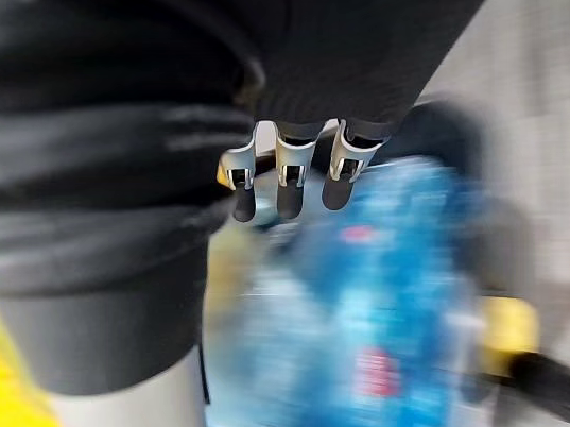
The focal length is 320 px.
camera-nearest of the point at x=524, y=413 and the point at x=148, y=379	the point at x=148, y=379
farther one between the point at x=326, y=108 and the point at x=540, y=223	the point at x=540, y=223
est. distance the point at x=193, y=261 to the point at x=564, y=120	722 mm
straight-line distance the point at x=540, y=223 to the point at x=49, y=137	664 mm
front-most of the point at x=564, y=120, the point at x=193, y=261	the point at x=193, y=261
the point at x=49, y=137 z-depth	41 mm
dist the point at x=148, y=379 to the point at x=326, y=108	71 mm
